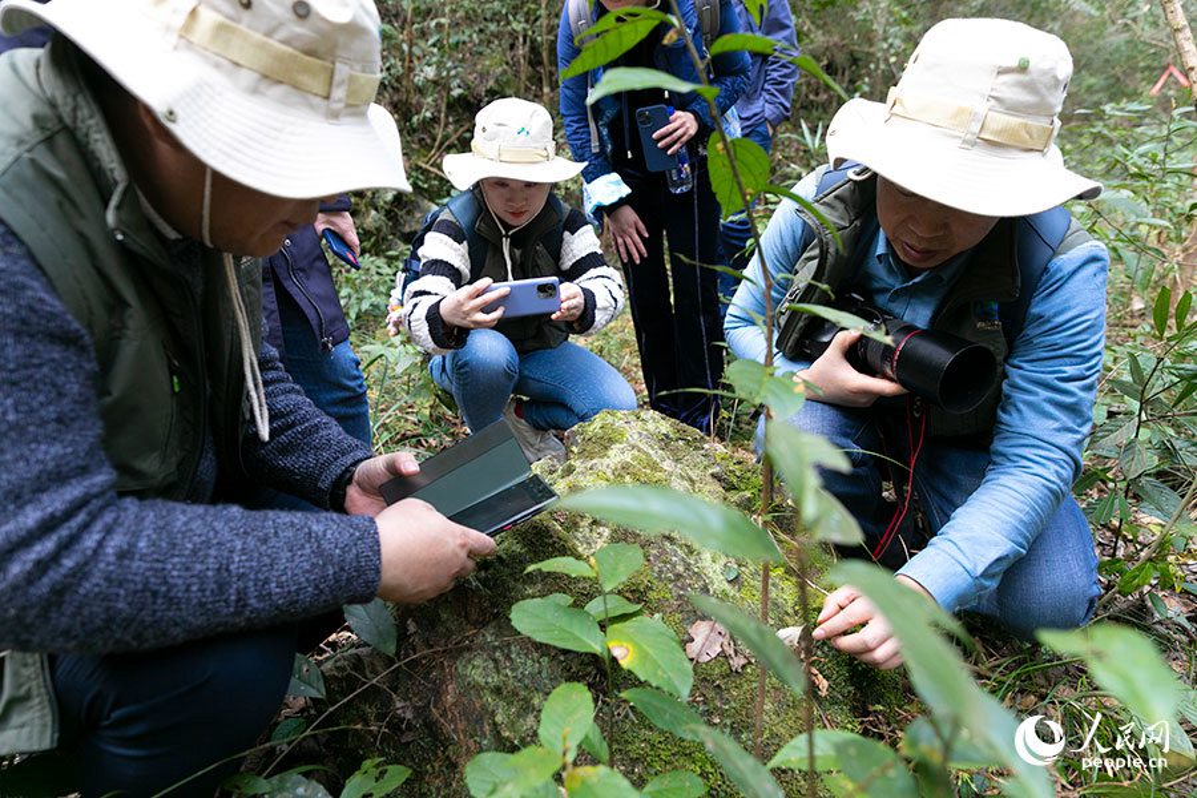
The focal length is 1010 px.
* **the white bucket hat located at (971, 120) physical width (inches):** 11.7
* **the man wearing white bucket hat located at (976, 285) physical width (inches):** 20.9
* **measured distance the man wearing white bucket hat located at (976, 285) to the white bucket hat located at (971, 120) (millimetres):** 271
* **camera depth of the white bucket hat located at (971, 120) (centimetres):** 129.1
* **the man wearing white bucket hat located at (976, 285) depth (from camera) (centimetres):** 147.1
